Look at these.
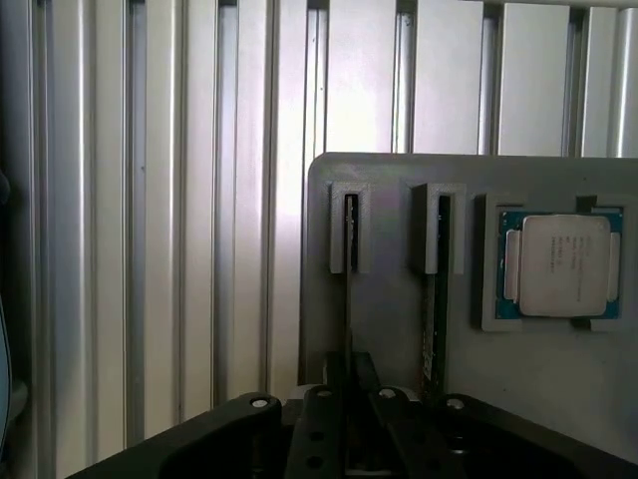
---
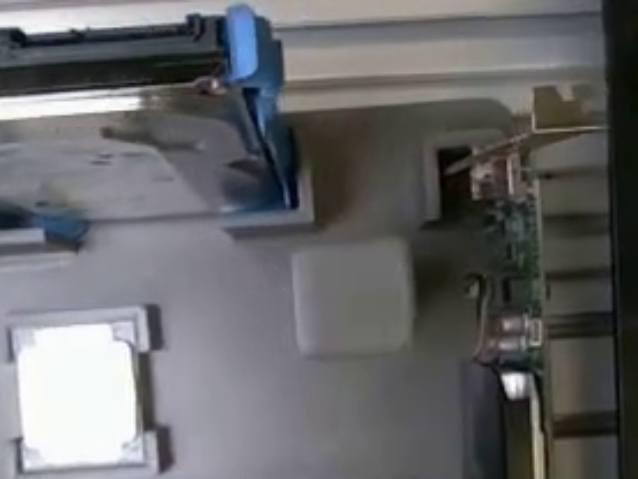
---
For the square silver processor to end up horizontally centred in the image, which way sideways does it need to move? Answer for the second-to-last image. left
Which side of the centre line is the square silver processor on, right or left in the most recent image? left
